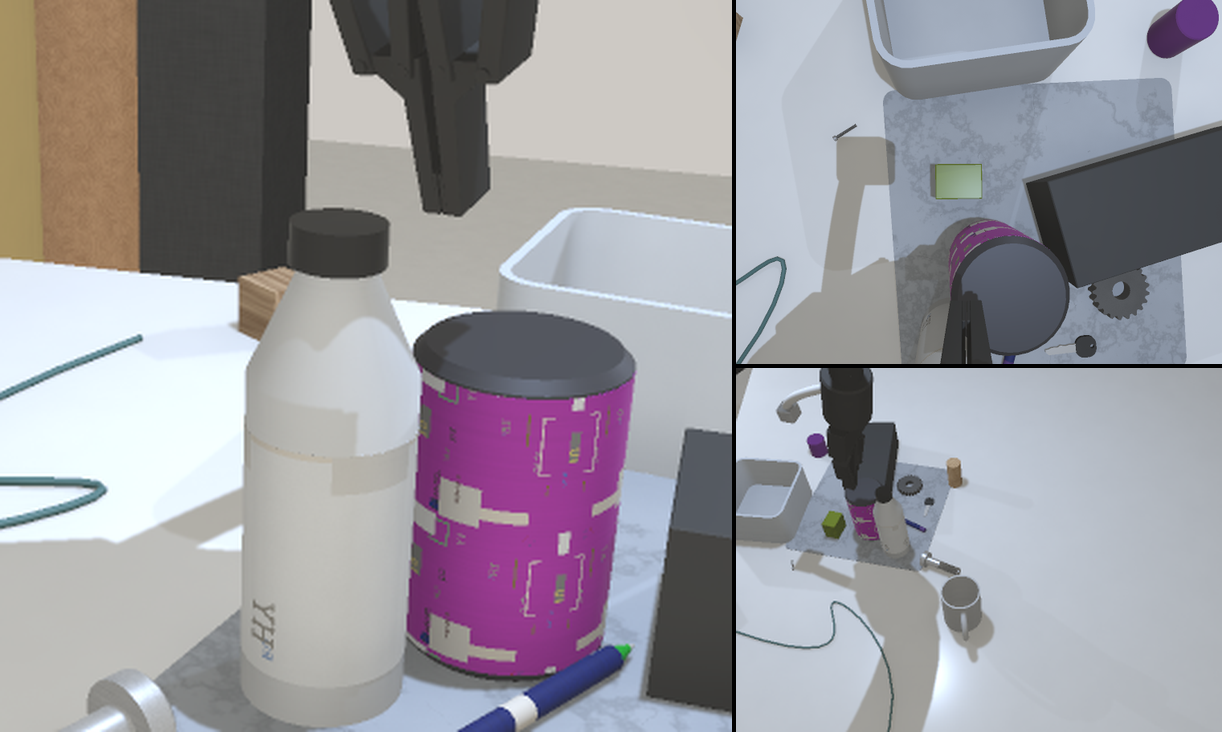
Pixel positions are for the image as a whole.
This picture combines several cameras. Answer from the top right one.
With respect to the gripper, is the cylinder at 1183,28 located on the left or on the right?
Right.
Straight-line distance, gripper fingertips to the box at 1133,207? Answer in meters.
0.167 metres.
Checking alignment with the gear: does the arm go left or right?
Right.
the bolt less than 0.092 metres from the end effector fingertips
No.
